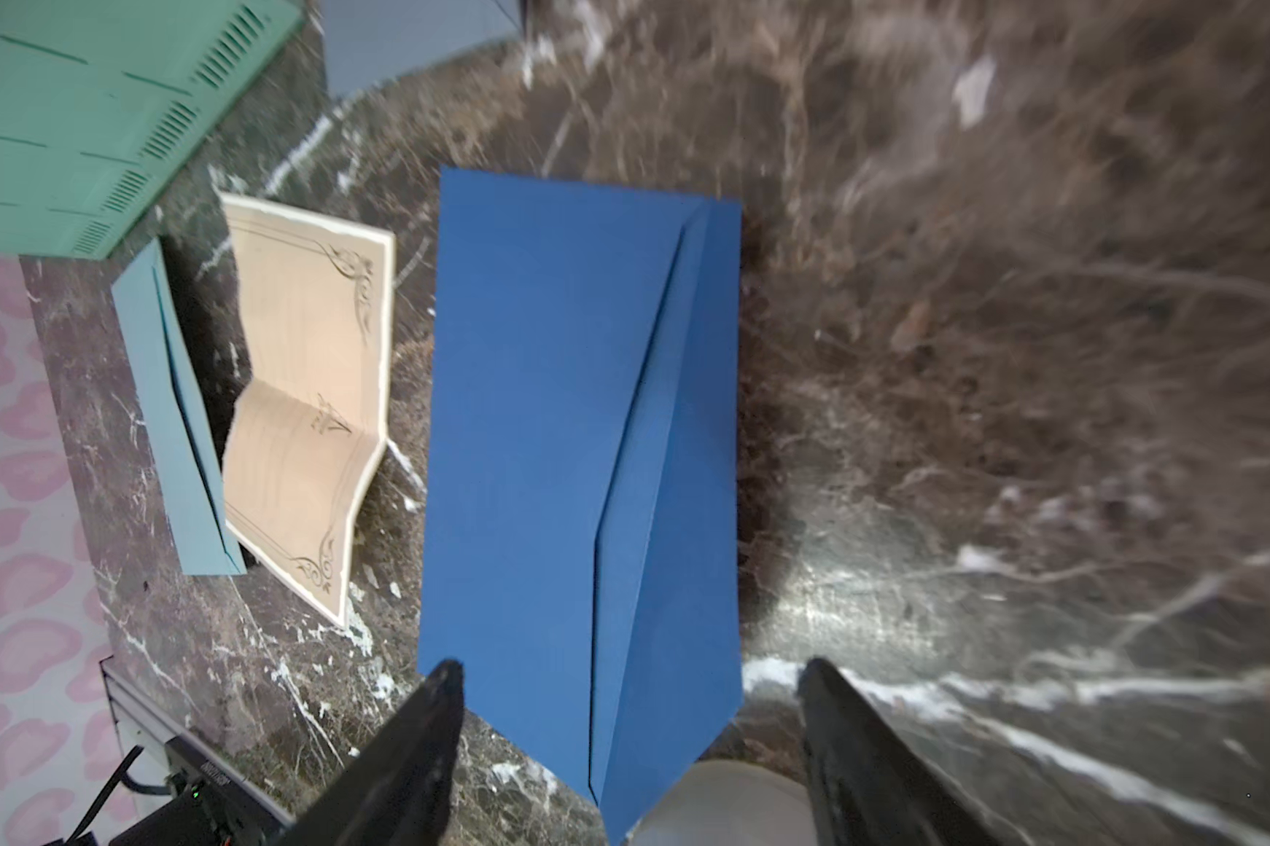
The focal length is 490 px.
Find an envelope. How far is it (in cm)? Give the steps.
Position in the image: (578, 583)
Edges: (575, 789), (601, 187)
Size in pixels = √((601 − 575)² + (789 − 187)²) = 603 px
Physical size ≈ 19.8 cm
Distance from the camera = focal length × physical size ÷ size in pixels = 490 × 19.8 ÷ 603 = 16.1 cm
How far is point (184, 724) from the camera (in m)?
0.474
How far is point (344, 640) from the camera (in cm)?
28.7
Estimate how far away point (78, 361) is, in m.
0.459
